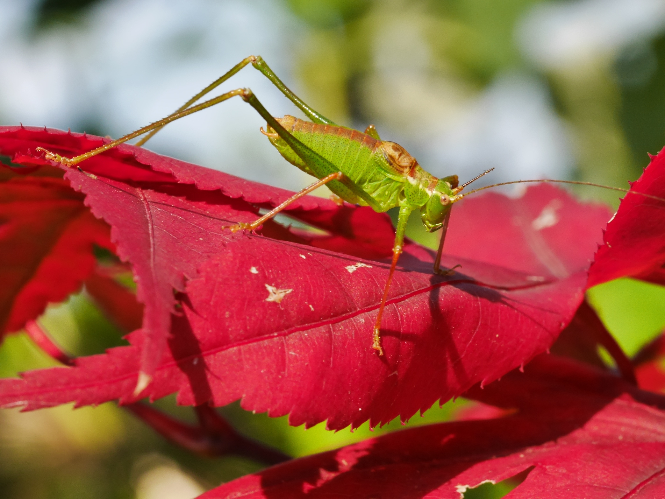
The grasshopper insect near (332, 168) vs the spot at (317, 382): how much deeper into the scene is the first? Answer in metres. -> It's 0.024 metres deeper.
The spot at (479, 248) vs the spot at (306, 294): how much deeper into the scene is the first? Answer in metres. -> It's 0.021 metres deeper.
What's the range from the camera to the spot at (211, 390)? Answer in metres. -> Estimated at 0.039 metres.
